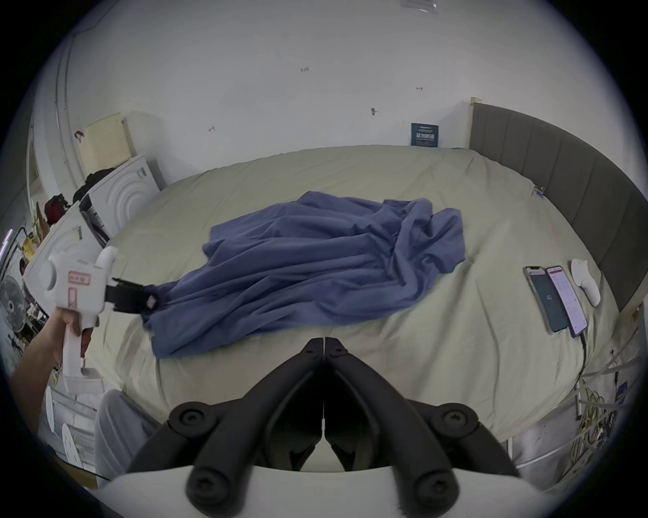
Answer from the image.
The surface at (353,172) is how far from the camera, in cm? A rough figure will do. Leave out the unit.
57
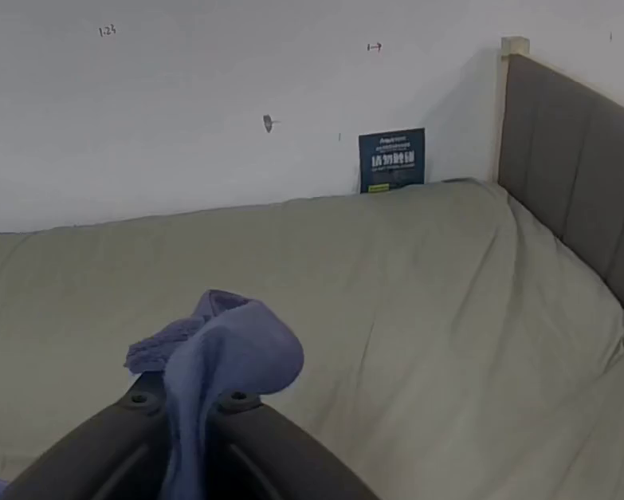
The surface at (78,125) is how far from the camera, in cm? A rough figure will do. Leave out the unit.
100
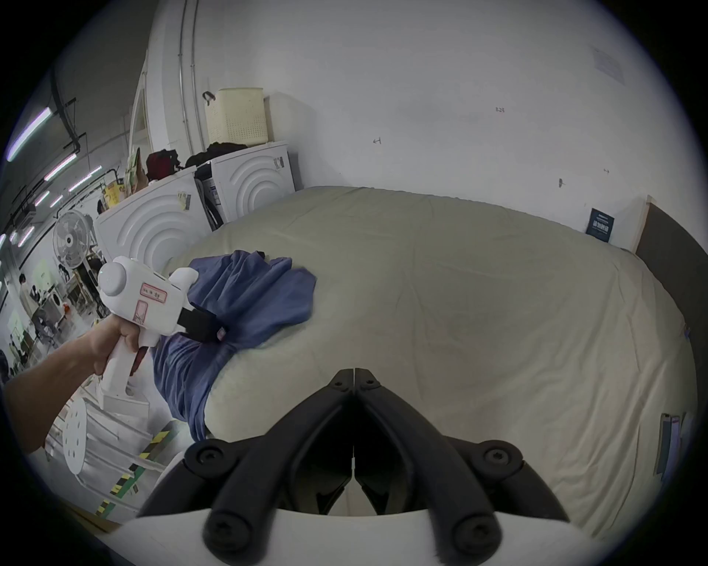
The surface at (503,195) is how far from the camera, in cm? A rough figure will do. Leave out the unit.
81
